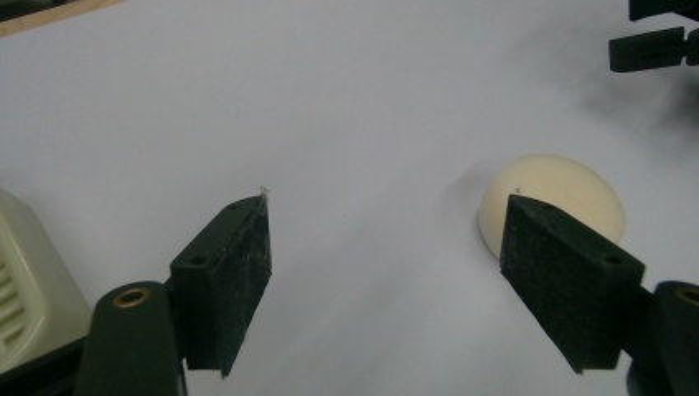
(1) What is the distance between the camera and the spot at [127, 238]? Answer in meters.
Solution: ~0.191 meters
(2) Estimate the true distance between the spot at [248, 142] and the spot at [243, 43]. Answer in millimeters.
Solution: ~114 millimeters
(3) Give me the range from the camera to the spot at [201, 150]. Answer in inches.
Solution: ~9.0 inches
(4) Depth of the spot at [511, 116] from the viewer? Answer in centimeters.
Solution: ~26.3 centimeters
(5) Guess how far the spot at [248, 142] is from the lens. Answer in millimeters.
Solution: ~235 millimeters
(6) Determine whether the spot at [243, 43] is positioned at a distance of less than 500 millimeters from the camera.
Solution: Yes
